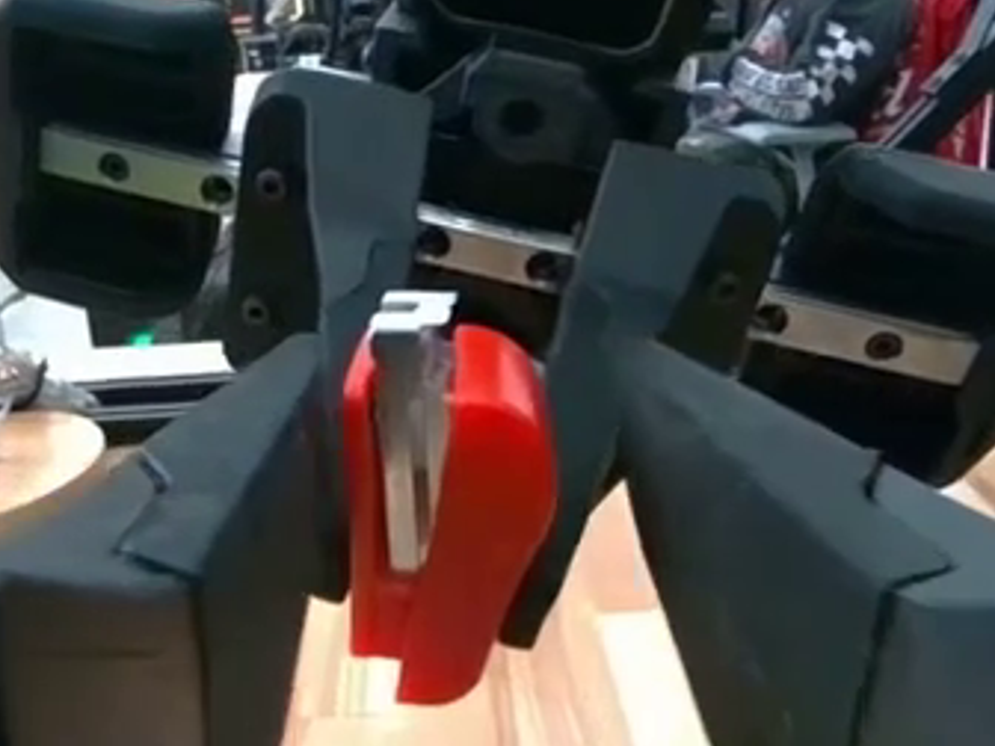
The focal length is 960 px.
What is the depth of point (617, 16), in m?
0.18
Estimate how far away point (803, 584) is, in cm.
6.7
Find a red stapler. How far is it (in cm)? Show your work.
Position in the image: (445, 407)
Edges: (350, 498), (555, 498)
Span in the image = 555 − 350 = 205 px
Actual span ≈ 2.1 cm
Distance = focal length × actual span ÷ span in the image = 960 × 2.1 ÷ 205 = 9.8 cm
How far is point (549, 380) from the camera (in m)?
0.13
